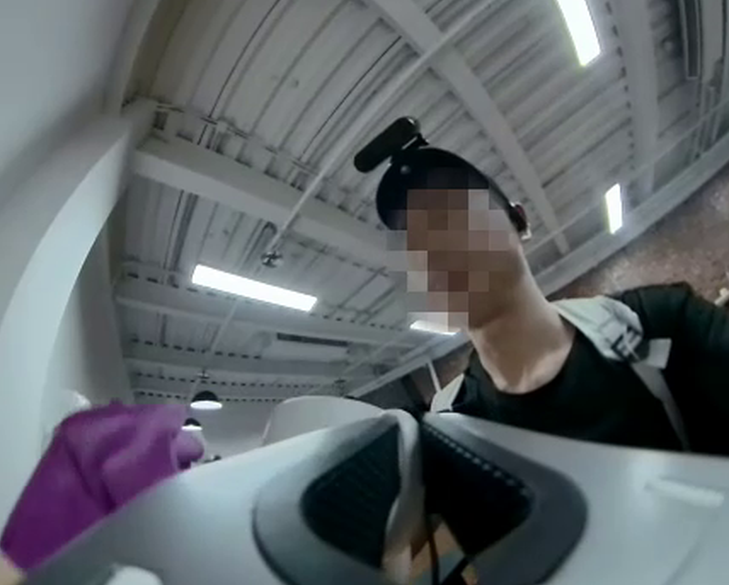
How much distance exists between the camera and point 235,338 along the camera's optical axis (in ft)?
12.162

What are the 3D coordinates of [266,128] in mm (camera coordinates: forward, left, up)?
(1556, 696, 1121)

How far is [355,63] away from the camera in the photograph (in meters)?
1.296

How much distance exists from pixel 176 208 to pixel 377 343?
3.439 meters

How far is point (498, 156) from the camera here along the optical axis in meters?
1.994

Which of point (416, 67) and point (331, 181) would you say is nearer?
point (416, 67)

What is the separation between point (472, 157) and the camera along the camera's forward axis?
199.2 cm

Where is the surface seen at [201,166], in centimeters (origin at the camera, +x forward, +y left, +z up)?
(145.1, 107.6, 81.3)

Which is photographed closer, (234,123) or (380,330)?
(234,123)

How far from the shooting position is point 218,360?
383.8 centimetres

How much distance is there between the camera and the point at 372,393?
16.667 feet

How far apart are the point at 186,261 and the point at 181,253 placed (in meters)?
0.119

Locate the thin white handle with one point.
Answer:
(406, 514)

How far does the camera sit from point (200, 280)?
1847 mm

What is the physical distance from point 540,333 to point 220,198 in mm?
1906

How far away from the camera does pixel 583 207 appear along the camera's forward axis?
274.0cm

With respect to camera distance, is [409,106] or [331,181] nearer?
[409,106]

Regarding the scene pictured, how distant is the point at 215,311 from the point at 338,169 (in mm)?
2184
